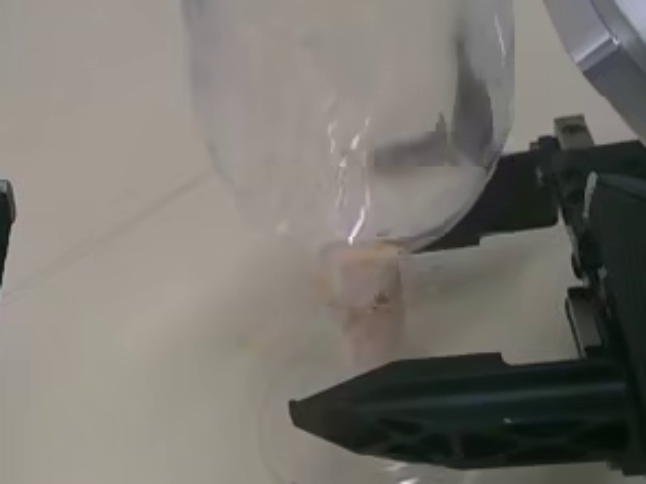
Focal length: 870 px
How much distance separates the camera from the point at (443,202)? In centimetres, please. 17.3
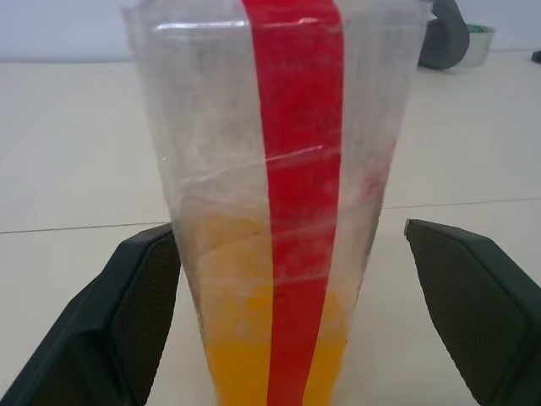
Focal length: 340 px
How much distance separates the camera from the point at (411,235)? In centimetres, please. 10.1
